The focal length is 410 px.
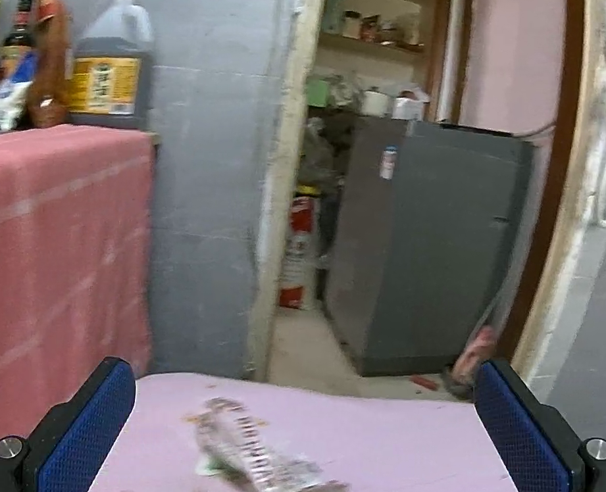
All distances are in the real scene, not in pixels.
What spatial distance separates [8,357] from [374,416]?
35.2 cm

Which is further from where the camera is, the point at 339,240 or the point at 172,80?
the point at 339,240

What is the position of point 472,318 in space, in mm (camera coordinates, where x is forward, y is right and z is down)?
(1304, 590, 253)

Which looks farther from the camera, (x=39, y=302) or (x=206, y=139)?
(x=206, y=139)

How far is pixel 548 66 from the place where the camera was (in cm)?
110.0

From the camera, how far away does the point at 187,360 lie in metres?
0.798

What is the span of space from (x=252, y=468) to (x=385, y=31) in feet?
6.818

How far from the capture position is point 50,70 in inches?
18.44

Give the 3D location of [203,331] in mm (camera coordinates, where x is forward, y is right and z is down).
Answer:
(785, -200, 173)

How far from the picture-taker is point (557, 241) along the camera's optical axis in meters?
0.865

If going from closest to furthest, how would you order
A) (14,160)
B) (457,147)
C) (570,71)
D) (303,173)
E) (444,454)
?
(14,160) → (444,454) → (570,71) → (457,147) → (303,173)

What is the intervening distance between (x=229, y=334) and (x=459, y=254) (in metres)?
0.788

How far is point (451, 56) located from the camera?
1780 millimetres

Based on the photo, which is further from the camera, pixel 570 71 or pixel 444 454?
pixel 570 71

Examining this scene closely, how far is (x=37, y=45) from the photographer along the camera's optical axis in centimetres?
46.9

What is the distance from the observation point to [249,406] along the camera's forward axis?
386 mm

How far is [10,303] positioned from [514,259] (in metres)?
1.351

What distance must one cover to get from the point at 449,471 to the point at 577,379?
0.817m

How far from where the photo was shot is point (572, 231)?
32.38 inches

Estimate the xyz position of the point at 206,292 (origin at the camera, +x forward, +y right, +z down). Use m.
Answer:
(0.760, -0.186, 0.089)

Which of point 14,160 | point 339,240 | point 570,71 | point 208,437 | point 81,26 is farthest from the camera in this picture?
point 339,240

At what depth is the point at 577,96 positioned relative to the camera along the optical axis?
787mm

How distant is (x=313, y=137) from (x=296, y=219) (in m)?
0.362
